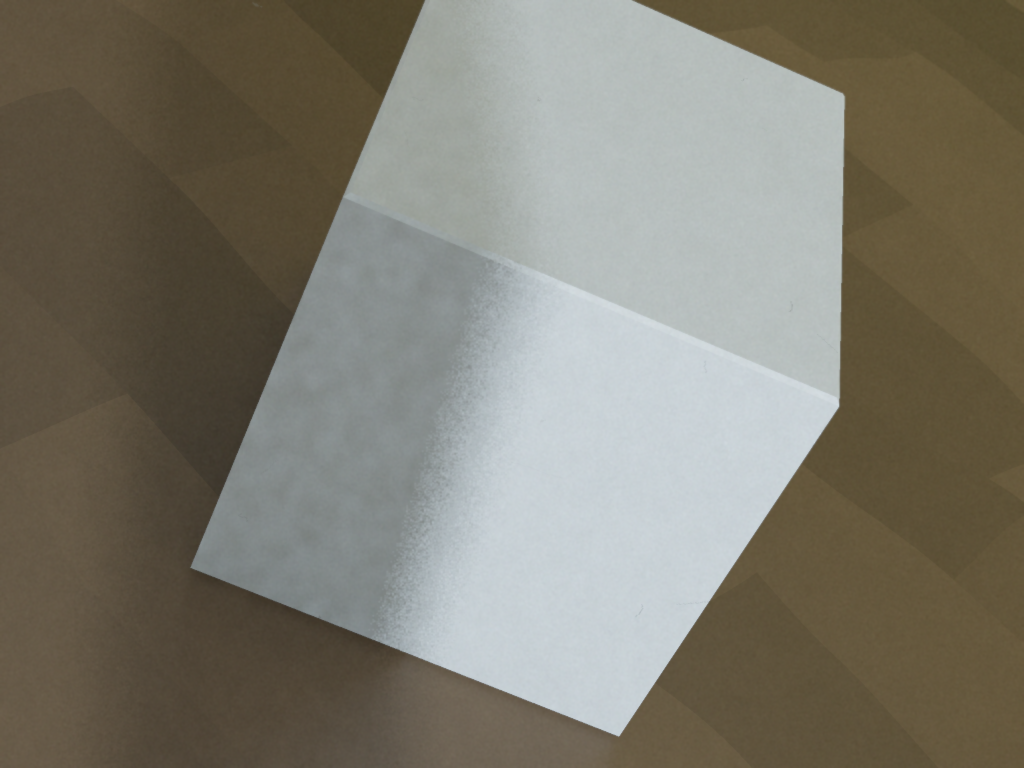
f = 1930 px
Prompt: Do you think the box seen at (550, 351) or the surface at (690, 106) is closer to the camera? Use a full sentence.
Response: Looking at the box seen at (550, 351) and the surface at (690, 106), what sits nearer the lens is the box seen at (550, 351).

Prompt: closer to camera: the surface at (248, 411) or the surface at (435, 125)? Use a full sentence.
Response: In the comparison between the surface at (248, 411) and the surface at (435, 125), the closer to the camera is the surface at (435, 125).

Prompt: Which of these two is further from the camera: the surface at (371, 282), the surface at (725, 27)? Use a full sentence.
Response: Between the surface at (371, 282) and the surface at (725, 27), the more distant from the lens is the surface at (725, 27).

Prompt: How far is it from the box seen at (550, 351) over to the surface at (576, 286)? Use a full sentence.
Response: From the box seen at (550, 351) to the surface at (576, 286) it is 1.3 cm.

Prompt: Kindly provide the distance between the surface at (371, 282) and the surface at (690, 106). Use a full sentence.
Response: The distance from the surface at (371, 282) to the surface at (690, 106) is 8.4 cm.

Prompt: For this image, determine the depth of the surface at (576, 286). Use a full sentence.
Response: Measured from the camera, the surface at (576, 286) is 29.8 cm away.

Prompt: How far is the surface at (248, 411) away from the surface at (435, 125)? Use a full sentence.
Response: In the real scene, the surface at (248, 411) and the surface at (435, 125) are separated by 9.0 cm, point to point.

